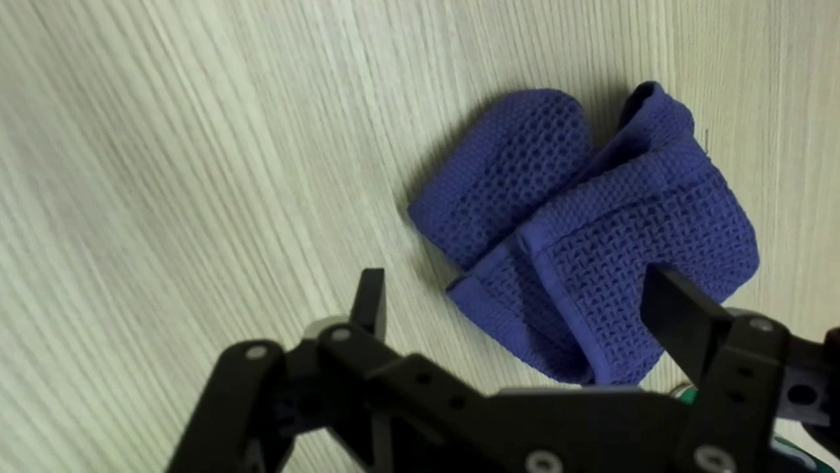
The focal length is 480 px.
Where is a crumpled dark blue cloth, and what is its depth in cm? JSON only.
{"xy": [590, 244], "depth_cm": 20.4}
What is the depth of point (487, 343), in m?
0.268
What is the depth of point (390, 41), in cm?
19.5
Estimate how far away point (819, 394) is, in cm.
10.6
